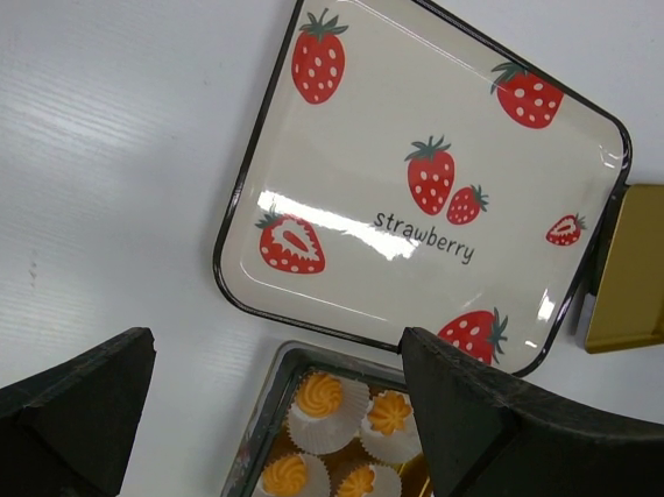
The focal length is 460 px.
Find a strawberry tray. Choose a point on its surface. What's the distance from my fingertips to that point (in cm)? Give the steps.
Where the fingertips would meet: pixel (276, 335), depth ≈ 14.9 cm
Strawberry tray: pixel (426, 183), depth ≈ 38.6 cm
Forward = object depth − fingertip depth = 38.6 − 14.9 = 23.7 cm
Right of the fingertips ≈ 11.8 cm
Down from the fingertips ≈ -10.3 cm
Distance = √(forward² + right² + down²) = √(23.7² + 11.8² + (-10.3)²) = 28.4 cm
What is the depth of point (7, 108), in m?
0.286
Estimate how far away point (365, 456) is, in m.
0.405
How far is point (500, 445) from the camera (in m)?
0.081
